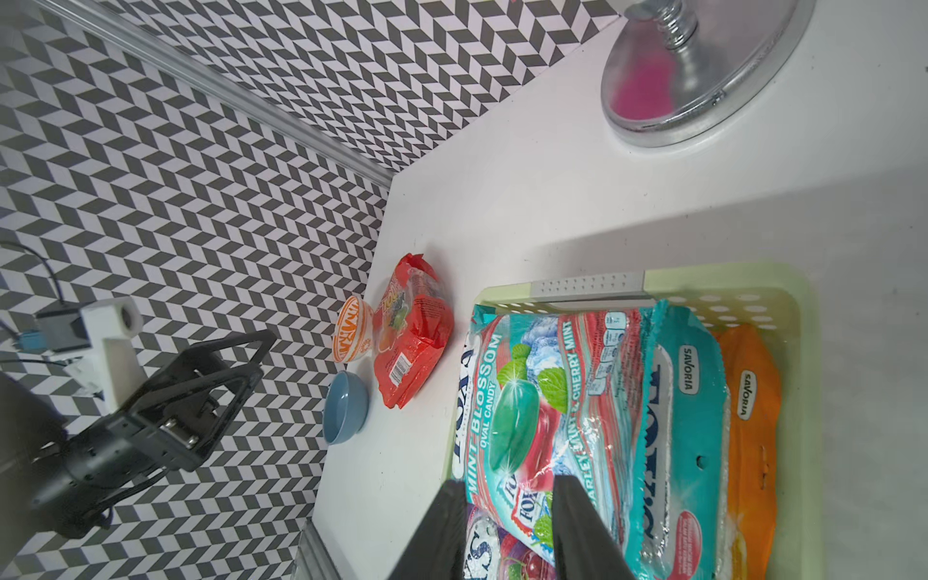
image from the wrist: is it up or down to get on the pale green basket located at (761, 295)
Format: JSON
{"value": "up"}

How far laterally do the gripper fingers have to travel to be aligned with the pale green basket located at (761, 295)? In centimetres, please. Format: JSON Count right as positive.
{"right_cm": 11.4}

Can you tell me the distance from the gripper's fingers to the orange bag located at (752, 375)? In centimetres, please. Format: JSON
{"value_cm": 14.2}

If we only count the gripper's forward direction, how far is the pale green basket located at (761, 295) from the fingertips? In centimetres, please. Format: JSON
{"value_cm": 6.5}

